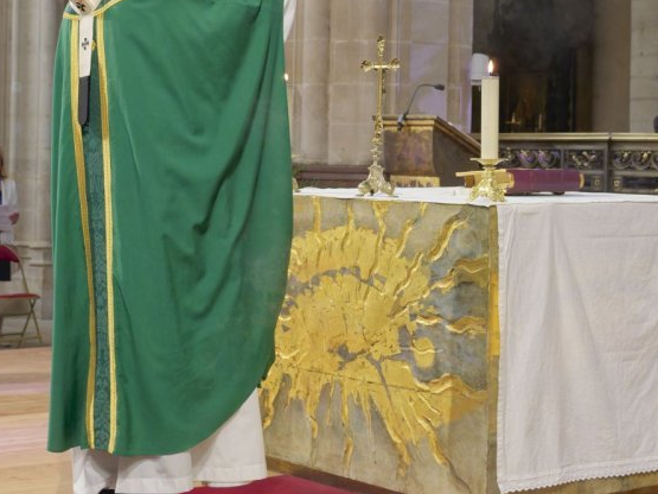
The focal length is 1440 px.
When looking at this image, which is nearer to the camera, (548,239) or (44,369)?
(548,239)

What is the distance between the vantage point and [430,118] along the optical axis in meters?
7.60

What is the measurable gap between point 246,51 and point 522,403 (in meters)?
1.22

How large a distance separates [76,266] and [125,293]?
0.21m

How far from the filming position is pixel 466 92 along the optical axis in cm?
874

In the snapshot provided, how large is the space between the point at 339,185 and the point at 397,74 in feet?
2.48

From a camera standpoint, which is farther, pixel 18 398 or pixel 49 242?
pixel 49 242

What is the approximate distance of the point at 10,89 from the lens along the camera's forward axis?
506 inches

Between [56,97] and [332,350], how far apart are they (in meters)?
1.19

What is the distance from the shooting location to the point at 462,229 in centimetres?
406

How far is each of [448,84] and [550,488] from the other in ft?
16.2

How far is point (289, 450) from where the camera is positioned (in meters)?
4.69

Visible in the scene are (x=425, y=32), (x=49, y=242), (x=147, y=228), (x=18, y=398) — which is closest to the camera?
(x=147, y=228)

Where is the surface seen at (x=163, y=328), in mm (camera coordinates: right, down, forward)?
(-426, 208, 3722)

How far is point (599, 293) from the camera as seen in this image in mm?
4241

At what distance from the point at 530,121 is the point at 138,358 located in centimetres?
2108

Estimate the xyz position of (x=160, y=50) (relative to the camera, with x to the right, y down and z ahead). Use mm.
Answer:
(-444, -517, 3774)

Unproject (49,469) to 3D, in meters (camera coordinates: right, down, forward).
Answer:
(-0.91, 0.72, 4.75)

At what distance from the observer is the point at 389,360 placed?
14.1 feet

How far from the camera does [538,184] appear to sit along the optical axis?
4.79m

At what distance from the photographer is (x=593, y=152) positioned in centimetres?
863

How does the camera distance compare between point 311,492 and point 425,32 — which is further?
point 425,32

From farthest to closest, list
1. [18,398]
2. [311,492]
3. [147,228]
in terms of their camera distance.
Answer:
1. [18,398]
2. [311,492]
3. [147,228]
